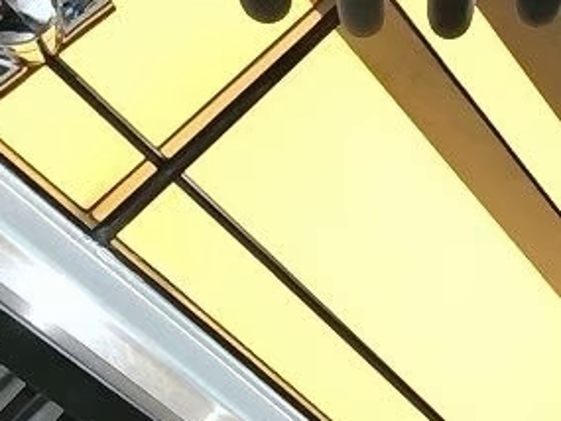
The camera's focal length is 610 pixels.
**Question:** Point (495, 303) is how far from the camera? (Unit: centimetres)
**Answer:** 83.6 centimetres

**Question:** So how far away from us is point (107, 345) in this picture? (Unit: centimetres)
**Answer:** 38.7 centimetres

**Question:** Looking at this photo, what's the depth of point (473, 262)? (Unit: centimetres)
**Answer:** 81.9 centimetres

**Question:** Give the depth of point (160, 382) relative to the camera. (Unit: centimetres)
**Answer:** 40.2 centimetres

**Question:** Give me the direct distance from point (160, 382) to point (473, 262). (Unit: centimetres)
**Answer:** 53.4 centimetres

**Question:** How far is point (495, 303) to point (107, 345)? (Unit: centimetres)
**Answer:** 60.0 centimetres

